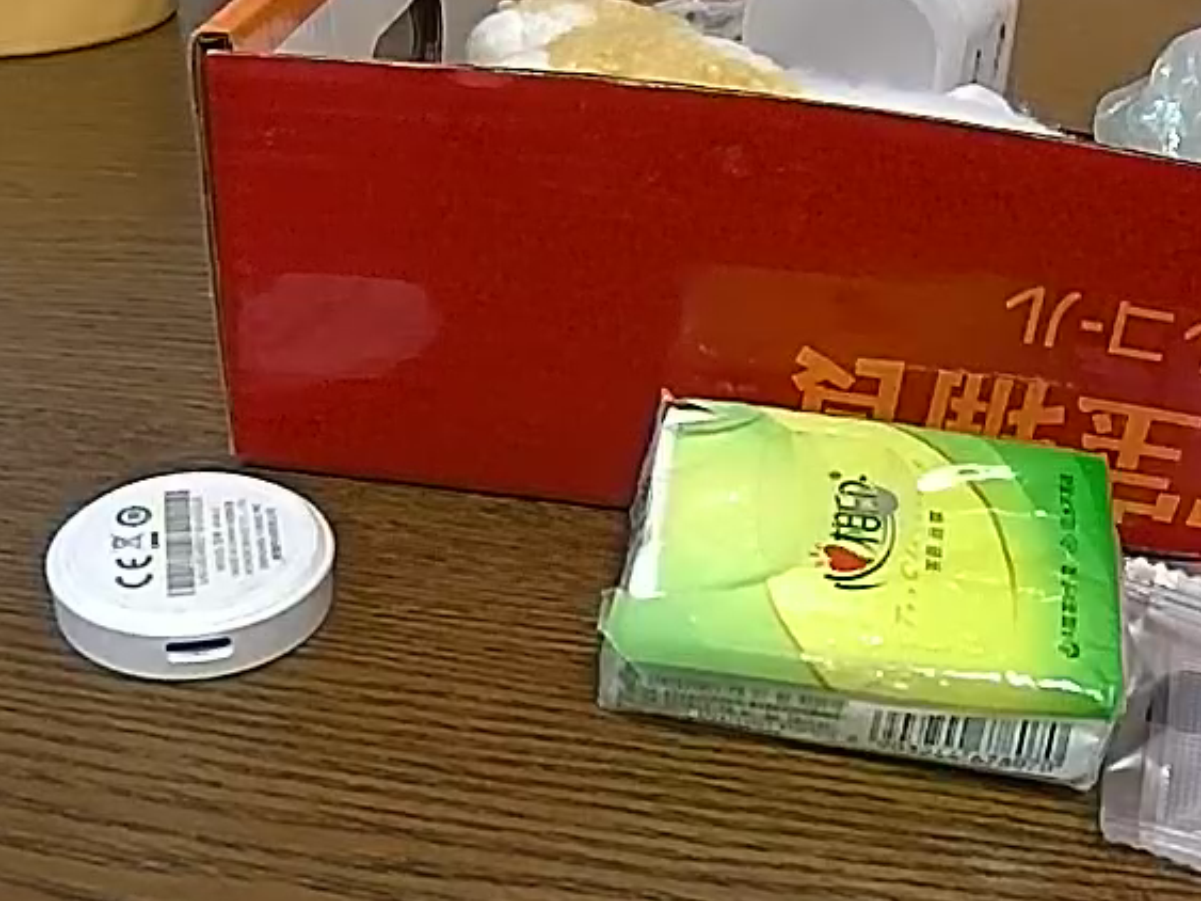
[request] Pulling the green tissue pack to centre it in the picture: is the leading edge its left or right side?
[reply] Left.
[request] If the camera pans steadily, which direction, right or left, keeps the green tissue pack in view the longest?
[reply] Right.
